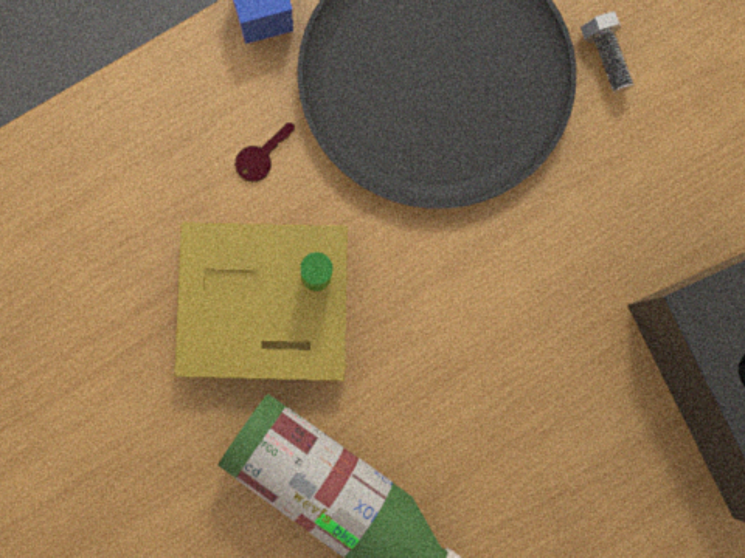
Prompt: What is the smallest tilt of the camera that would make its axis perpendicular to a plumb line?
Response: about 82 deg

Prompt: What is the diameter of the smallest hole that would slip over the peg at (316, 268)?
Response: about 2.1 cm

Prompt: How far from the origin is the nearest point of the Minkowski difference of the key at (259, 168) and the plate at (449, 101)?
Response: about 1.2 cm

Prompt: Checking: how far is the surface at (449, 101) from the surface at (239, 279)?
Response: about 20.3 cm

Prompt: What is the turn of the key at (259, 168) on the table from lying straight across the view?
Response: about 55 deg

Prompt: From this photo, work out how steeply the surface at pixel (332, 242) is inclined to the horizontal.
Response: about 0 deg

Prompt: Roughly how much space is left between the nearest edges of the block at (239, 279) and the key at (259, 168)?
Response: about 3.5 cm

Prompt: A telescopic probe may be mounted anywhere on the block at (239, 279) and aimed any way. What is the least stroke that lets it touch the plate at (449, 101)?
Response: about 3.1 cm

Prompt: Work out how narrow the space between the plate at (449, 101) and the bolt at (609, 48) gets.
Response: about 1.0 cm

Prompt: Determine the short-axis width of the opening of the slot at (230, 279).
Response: about 1.4 cm

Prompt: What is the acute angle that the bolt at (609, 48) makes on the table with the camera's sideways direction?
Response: about 72 deg

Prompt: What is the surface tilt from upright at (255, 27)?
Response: about 1 deg

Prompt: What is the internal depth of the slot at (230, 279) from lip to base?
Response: about 0.3 cm

